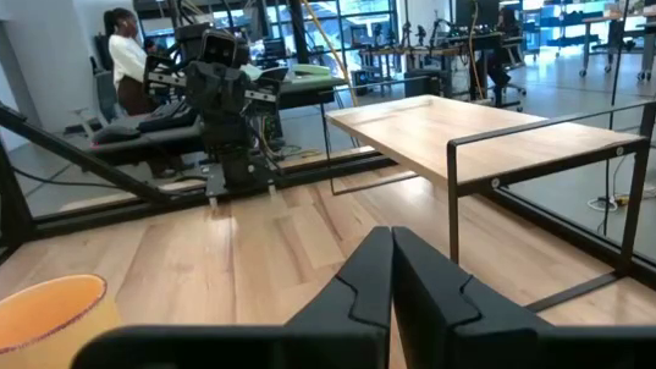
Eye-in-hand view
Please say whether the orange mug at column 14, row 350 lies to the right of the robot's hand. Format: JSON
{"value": false}
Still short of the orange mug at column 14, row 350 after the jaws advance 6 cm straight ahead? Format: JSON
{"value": true}
